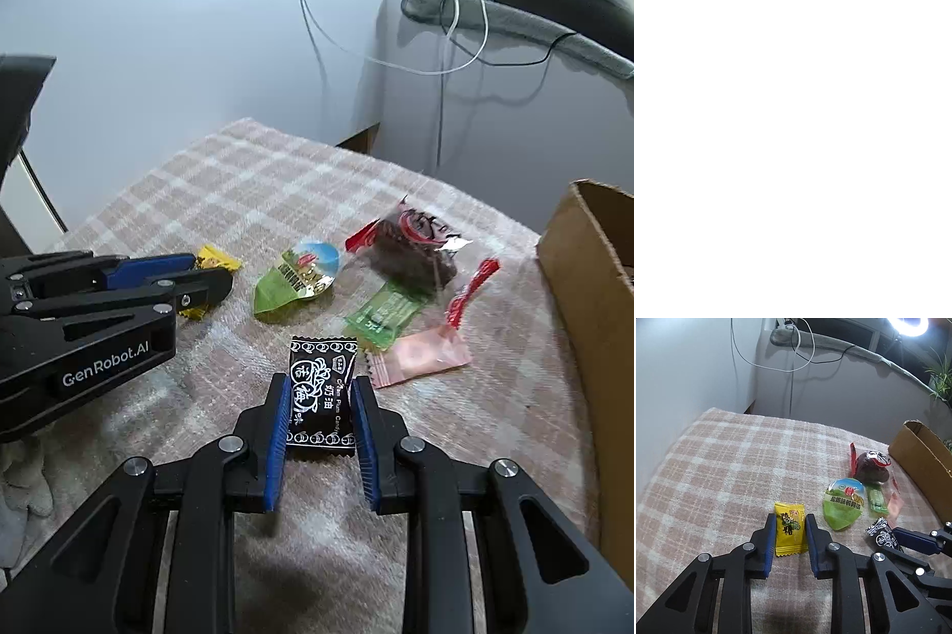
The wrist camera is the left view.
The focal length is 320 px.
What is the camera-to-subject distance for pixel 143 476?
0.204ft

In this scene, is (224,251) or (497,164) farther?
(497,164)

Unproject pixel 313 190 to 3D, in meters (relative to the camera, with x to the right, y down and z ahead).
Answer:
(-0.002, -0.093, 0.219)

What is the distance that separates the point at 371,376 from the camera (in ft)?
0.45

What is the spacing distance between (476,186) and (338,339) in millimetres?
592

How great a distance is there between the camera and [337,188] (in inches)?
8.64

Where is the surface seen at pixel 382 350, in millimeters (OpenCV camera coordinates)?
(30, 15, 141)

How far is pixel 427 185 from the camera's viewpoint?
0.714 ft

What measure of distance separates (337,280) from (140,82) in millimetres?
277

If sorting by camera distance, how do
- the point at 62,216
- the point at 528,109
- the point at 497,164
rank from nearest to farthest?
the point at 62,216
the point at 528,109
the point at 497,164

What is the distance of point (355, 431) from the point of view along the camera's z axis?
0.347ft

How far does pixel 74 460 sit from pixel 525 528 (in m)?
0.18

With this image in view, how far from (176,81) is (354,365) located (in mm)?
325

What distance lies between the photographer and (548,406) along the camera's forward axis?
12.2 centimetres

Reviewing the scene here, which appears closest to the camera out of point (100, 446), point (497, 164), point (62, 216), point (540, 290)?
point (100, 446)

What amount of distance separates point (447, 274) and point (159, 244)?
0.19 metres

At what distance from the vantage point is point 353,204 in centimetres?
20.7

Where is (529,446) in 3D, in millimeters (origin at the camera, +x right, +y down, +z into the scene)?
(98, 61, 113)

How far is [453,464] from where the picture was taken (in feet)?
0.23

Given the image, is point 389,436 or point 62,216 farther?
point 62,216

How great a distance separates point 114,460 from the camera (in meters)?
0.12

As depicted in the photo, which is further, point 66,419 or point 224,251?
point 224,251

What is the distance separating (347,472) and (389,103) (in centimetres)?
68.0
